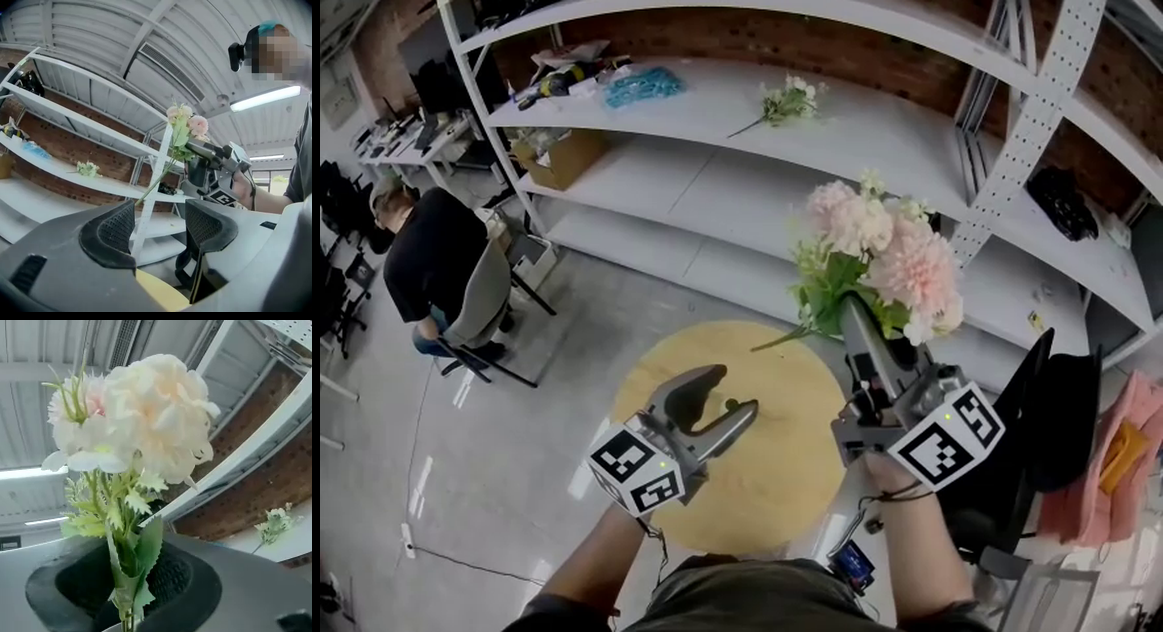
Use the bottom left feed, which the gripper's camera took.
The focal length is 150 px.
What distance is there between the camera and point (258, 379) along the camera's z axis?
0.907 m

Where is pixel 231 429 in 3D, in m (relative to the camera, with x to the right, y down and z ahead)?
(0.653, -0.380, 1.252)

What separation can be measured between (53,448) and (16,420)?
74.4cm

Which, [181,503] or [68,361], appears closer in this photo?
[181,503]

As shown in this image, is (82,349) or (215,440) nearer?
(82,349)

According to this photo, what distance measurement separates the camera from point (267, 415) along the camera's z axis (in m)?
0.990

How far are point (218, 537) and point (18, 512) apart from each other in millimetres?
4776

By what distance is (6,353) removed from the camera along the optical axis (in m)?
0.714

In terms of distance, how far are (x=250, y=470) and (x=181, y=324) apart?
51.46 inches

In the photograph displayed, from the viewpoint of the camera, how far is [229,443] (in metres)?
1.298

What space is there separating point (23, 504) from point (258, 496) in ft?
14.933

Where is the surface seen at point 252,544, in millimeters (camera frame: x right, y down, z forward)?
(524, 376, 782)

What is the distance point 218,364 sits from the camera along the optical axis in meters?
0.683

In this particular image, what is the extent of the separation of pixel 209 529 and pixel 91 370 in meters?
2.000

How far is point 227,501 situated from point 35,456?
2635mm

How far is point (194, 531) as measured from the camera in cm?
180.2

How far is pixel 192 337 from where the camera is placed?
110.0cm

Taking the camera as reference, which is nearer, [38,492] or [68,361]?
[68,361]

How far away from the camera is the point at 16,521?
3.333 meters

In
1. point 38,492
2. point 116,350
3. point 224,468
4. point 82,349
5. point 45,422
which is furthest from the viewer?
point 38,492

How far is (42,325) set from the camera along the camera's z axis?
70.2 cm

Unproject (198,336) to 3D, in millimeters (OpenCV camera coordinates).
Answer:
(450, -1258, 1107)

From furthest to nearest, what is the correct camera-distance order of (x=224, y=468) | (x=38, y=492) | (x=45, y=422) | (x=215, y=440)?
(x=38, y=492) > (x=45, y=422) > (x=215, y=440) > (x=224, y=468)
